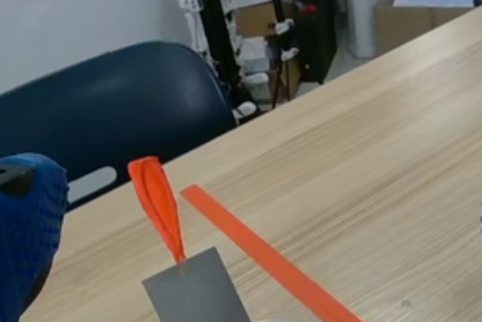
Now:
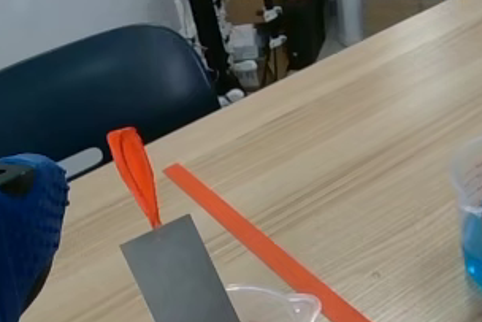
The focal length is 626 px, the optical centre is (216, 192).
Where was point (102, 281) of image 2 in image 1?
[119, 310]
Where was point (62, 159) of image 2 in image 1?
[77, 177]
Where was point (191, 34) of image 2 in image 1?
[202, 47]
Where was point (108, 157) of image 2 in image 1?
[123, 178]
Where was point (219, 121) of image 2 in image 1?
[236, 140]
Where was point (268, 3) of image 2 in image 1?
[280, 16]
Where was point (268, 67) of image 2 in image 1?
[280, 80]
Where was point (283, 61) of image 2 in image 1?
[294, 73]
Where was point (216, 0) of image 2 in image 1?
[227, 14]
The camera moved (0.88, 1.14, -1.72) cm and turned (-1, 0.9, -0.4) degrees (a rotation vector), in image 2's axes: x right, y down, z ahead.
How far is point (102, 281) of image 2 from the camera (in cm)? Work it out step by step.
In image 1: (119, 310)
Lens distortion: small
Without the rotation = (119, 310) rotated by (1, -0.9, 0.4) degrees = (108, 298)
Parallax in y = 298 - 281 = 17 px
Pixels from centre = 298 - 192 = 106 px
Depth = (focal length × move down - pixels from centre × move ahead) / parallax = (626 × 1.14 - 106 × (-1.72)) / 17 = (713.64 - (-182.32)) / 17 = 895.96 / 17 = 52.7 cm
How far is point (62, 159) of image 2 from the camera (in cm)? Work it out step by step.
In image 1: (77, 177)
Lens distortion: small
Without the rotation = (77, 177) rotated by (1, -0.9, 0.4) degrees = (67, 165)
Parallax in y = 165 - 159 = 6 px, too small to triangulate
Depth ≈ 80.1 cm
